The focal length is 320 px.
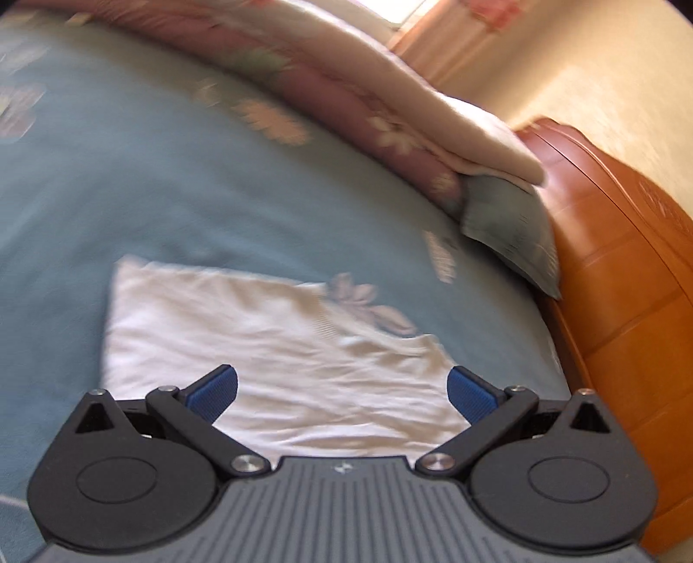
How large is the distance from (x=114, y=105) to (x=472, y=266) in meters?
0.719

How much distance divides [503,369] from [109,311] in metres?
0.548

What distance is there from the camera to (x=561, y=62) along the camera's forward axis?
1236 mm

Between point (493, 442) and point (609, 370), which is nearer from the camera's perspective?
point (493, 442)

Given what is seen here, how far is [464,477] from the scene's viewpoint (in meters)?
0.059

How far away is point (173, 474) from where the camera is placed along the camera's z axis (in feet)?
0.172

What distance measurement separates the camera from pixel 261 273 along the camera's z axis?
294 millimetres

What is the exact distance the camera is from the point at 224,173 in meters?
0.344

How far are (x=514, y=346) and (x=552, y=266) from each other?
0.399 meters

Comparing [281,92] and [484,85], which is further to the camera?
[484,85]

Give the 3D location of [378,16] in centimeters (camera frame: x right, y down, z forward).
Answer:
(23.8, -183.7, 155.0)

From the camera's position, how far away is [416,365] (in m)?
0.346

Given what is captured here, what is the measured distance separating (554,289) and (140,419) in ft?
3.389

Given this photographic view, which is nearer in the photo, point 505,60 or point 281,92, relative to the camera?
point 281,92

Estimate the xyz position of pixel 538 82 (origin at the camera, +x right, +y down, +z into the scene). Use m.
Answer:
(1.193, -1.282, 1.392)

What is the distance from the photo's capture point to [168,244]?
0.244 meters

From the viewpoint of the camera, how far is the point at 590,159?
36.66 inches

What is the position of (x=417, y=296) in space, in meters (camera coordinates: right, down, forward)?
(0.103, 0.006, 0.440)

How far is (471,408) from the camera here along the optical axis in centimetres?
11.2

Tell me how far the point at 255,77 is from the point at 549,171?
1.153 metres

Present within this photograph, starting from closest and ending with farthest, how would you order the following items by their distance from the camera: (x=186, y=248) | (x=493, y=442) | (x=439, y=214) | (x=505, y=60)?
(x=493, y=442) < (x=186, y=248) < (x=439, y=214) < (x=505, y=60)

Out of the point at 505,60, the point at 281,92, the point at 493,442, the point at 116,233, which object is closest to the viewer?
the point at 493,442

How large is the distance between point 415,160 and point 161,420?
29.99 inches
